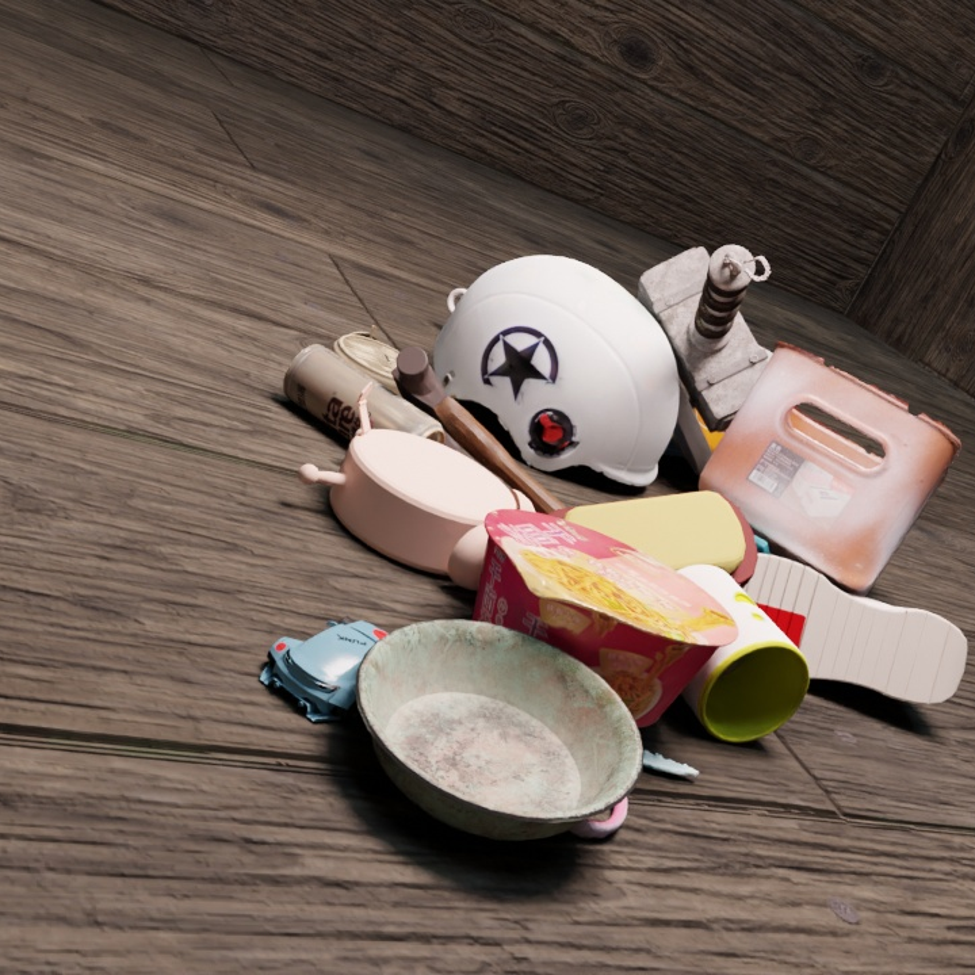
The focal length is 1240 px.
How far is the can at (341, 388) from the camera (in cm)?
101.9
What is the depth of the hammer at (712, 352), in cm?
116.9
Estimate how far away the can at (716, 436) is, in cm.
148.3
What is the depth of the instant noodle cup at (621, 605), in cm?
80.4
